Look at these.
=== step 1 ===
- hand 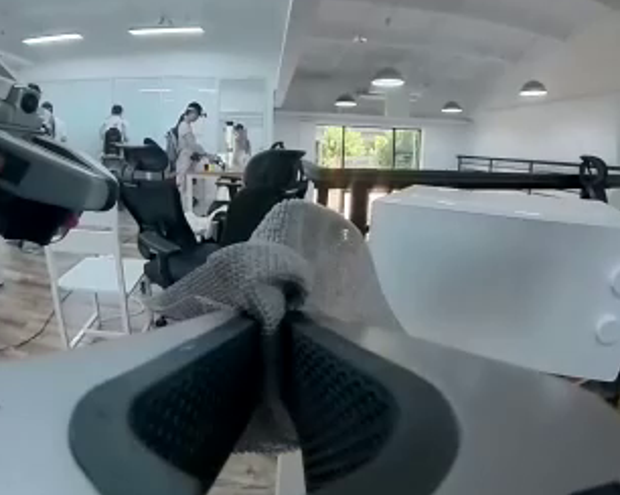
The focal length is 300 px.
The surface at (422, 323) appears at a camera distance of 0.555 meters.
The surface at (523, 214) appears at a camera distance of 0.445 meters.
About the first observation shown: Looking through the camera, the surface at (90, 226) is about 1.147 meters away.
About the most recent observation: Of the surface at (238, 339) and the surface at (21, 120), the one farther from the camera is the surface at (21, 120).
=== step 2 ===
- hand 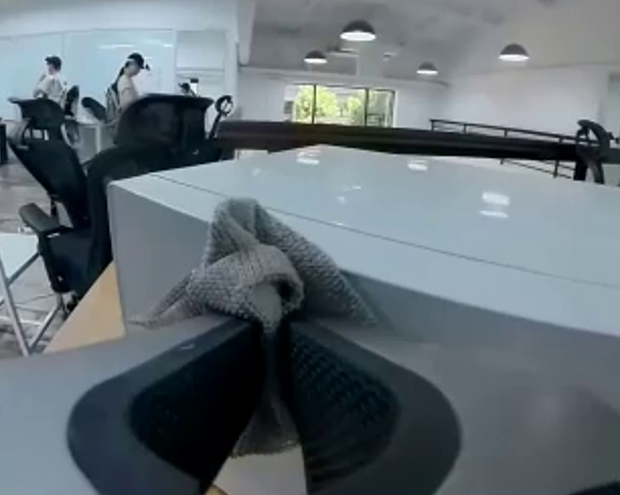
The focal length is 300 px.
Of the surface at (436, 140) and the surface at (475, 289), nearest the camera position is the surface at (475, 289).
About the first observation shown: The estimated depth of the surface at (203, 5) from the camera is 4.006 meters.
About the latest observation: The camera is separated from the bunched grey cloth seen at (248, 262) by 0.108 meters.
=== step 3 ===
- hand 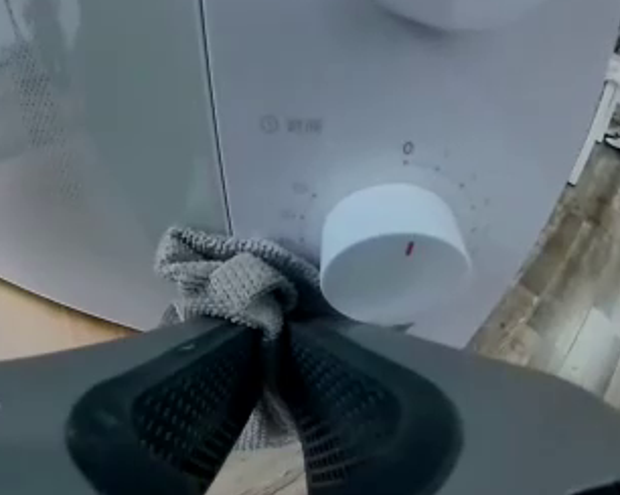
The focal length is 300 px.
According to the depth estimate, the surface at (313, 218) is 0.115 meters from the camera.
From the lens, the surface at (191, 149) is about 0.101 meters away.
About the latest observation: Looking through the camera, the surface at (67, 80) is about 0.084 meters away.
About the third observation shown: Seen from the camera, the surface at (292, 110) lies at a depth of 0.090 meters.
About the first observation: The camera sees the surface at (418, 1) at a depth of 3.770 meters.
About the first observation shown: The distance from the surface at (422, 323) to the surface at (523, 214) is 0.251 meters.
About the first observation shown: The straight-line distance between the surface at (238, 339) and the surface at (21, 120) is 0.256 meters.
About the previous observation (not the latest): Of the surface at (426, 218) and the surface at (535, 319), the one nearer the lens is the surface at (535, 319).
